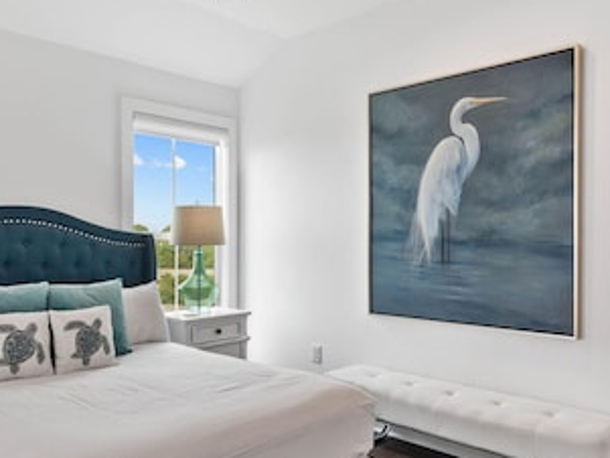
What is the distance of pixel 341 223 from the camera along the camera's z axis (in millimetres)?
4085

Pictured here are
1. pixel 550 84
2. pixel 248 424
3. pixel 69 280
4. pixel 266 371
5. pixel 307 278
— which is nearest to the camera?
pixel 248 424

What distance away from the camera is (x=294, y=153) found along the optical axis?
4391 mm

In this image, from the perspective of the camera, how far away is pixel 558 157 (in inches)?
119

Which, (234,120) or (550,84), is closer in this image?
(550,84)

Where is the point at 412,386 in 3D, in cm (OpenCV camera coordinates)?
(58, 87, 327)

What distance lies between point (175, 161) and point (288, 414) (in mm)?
2873

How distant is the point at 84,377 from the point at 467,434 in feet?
6.11

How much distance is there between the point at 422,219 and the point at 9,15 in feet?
8.96

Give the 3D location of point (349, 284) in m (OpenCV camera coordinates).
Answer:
(0.29, 0.38, 4.03)

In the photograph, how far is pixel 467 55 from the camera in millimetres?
3425

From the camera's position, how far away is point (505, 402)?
9.93 feet

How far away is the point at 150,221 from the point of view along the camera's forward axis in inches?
169

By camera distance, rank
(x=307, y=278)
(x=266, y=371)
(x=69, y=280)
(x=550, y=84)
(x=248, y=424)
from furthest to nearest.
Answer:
(x=307, y=278) > (x=69, y=280) > (x=550, y=84) > (x=266, y=371) > (x=248, y=424)

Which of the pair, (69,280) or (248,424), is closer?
(248,424)

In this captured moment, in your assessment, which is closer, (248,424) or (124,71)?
(248,424)

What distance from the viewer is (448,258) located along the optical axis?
11.4ft

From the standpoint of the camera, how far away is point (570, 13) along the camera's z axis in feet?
9.94

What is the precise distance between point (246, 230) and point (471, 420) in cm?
245

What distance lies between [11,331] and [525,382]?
2.60 metres

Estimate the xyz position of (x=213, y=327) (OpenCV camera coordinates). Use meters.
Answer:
(-0.65, 0.69, 4.04)

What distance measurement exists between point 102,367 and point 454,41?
264 cm

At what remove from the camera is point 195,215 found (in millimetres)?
4011
